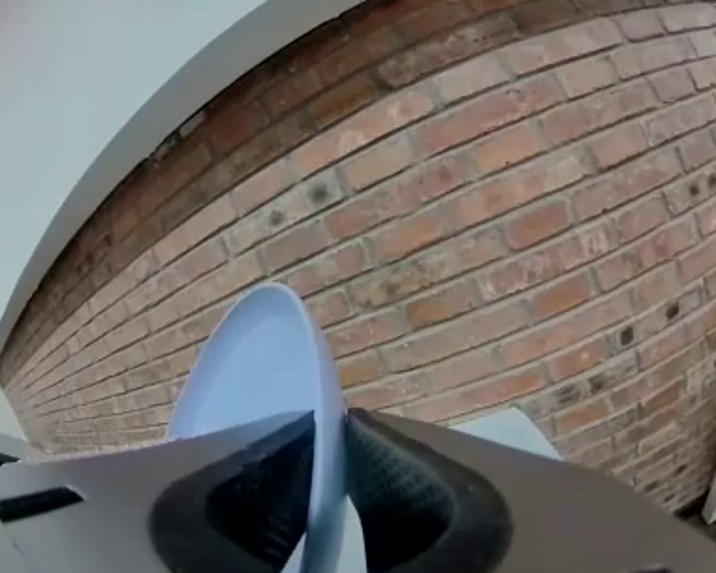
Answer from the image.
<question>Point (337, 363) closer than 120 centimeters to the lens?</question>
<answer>yes</answer>
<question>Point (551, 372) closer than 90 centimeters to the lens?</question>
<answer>yes</answer>
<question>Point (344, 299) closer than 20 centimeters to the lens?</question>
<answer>no</answer>
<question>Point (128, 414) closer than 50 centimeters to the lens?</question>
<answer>no</answer>
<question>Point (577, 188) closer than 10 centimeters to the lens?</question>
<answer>no</answer>
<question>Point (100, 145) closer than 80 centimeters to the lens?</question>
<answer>yes</answer>
